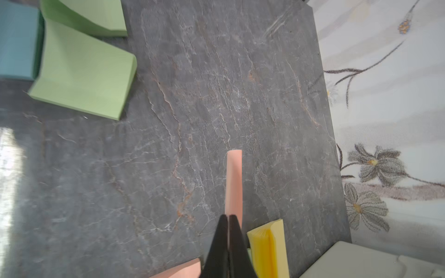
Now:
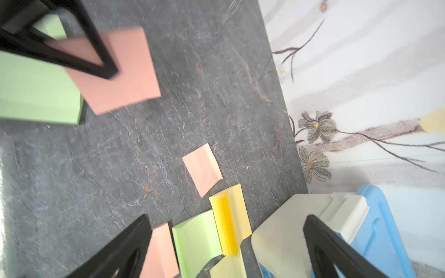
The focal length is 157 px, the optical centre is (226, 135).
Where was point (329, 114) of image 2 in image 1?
[396, 153]
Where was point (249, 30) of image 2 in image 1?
[303, 43]
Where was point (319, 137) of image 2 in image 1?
[377, 178]
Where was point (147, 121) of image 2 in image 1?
[192, 128]
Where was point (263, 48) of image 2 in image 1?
[315, 65]
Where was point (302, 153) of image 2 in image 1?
[348, 191]
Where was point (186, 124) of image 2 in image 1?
[231, 137]
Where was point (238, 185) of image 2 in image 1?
[280, 221]
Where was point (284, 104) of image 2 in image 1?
[333, 130]
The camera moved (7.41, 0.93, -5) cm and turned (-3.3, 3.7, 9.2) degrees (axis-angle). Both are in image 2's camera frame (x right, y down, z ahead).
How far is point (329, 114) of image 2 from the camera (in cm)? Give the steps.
Same point in image 1: (396, 153)
Lens distortion: small
With the camera's turn undone = (396, 153) rotated by (3.3, -3.7, -9.2) degrees = (375, 118)
Disparity in x = 375 - 329 = 46 px
Pixels from centre = 375 - 226 = 149 px
Depth = (focal length * move right - pixels from centre * move ahead) / disparity = (157 * 7.41 - 149 * (-5)) / 46 = (1163.37 - (-745)) / 46 = 1908.37 / 46 = 41.5 cm
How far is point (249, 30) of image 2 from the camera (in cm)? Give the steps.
Same point in image 1: (303, 43)
Lens distortion: small, but non-square pixels can throw off triangulation
Depth by eye ~ 48.6 cm
